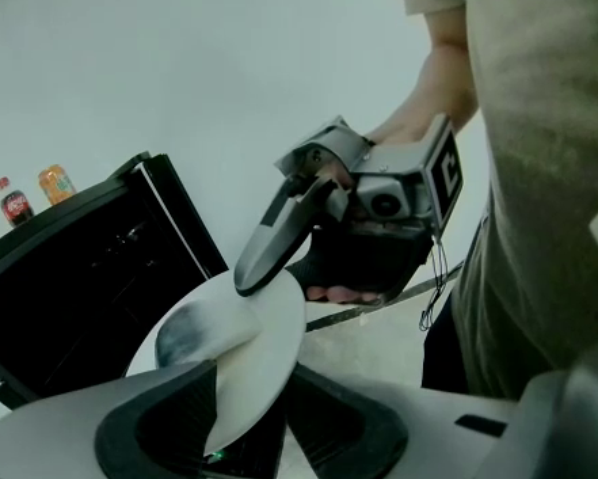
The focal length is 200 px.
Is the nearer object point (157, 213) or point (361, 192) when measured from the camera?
point (361, 192)

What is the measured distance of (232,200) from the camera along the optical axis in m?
0.682

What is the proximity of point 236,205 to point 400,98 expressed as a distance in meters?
0.706

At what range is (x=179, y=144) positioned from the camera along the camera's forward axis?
570 mm

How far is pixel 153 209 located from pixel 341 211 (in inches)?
12.54

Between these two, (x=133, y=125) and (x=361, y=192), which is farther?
(x=133, y=125)

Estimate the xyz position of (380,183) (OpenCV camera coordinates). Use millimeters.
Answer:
(49, -34, 125)

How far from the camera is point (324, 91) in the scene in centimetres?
61.6

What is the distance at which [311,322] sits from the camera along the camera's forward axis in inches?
42.38

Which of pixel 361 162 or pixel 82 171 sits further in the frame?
pixel 82 171

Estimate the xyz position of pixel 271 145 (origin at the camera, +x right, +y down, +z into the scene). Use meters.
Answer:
(-0.078, -0.306, 0.646)

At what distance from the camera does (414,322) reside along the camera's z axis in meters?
1.009

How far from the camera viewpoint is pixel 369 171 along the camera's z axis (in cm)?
13.0

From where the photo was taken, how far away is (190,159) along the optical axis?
0.597 metres

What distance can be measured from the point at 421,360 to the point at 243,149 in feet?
3.723

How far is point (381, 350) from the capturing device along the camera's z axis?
91.8 centimetres

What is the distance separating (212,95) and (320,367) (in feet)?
3.918
